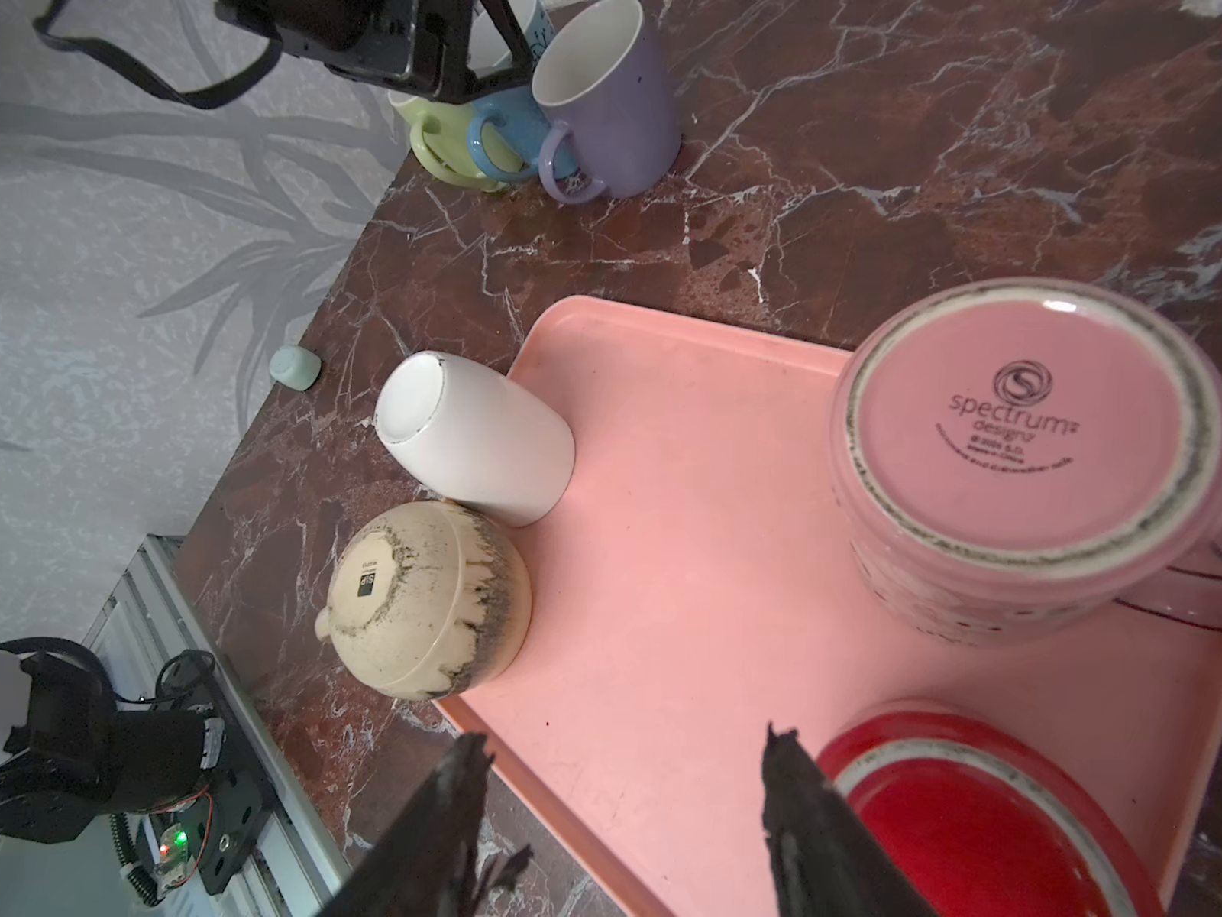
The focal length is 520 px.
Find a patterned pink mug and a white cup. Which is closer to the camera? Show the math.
Patterned pink mug: pixel (1036, 460), depth ≈ 12.8 cm
White cup: pixel (476, 437), depth ≈ 27.7 cm
Depths: 12.8 < 27.7
Answer: patterned pink mug
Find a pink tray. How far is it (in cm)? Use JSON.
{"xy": [709, 625], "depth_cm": 26.4}
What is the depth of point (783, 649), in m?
0.245
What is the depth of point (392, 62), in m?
0.222
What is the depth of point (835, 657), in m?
0.233
